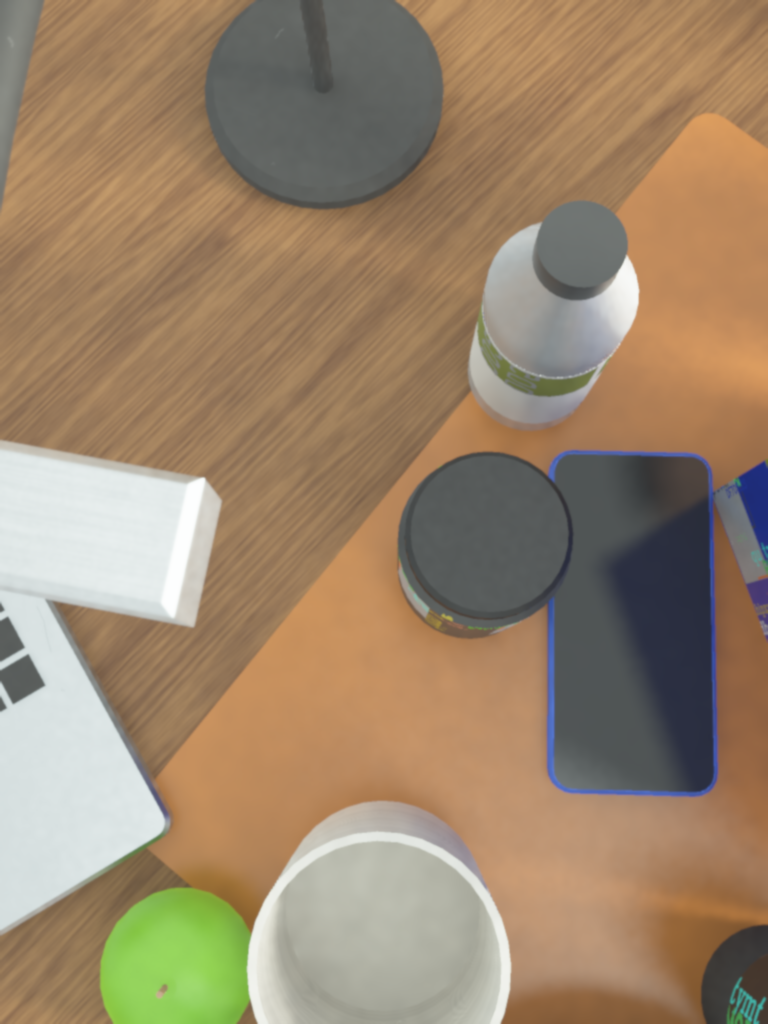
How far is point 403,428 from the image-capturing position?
20.59 inches

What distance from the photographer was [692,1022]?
482 millimetres

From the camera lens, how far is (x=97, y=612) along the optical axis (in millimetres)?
512

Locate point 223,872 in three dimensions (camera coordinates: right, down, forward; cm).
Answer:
(-7.0, 15.6, 49.3)

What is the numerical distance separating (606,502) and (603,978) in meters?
0.20

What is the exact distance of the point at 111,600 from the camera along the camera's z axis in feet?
0.64

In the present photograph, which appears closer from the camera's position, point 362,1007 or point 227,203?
point 362,1007

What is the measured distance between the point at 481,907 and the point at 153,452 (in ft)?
0.81

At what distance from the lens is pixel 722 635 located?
1.660 ft

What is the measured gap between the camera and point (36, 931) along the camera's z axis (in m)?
0.49

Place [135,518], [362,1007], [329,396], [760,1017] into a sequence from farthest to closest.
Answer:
[329,396] → [362,1007] → [760,1017] → [135,518]

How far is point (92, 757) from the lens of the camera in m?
0.49

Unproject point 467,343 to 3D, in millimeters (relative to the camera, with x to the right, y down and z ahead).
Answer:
(39, -78, 529)

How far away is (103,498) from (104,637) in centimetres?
32.7

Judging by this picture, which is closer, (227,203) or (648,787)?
(648,787)

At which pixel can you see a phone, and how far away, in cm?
(634, 628), 49.9 cm

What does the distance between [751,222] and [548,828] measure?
295 mm

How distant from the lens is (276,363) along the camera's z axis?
52.8cm
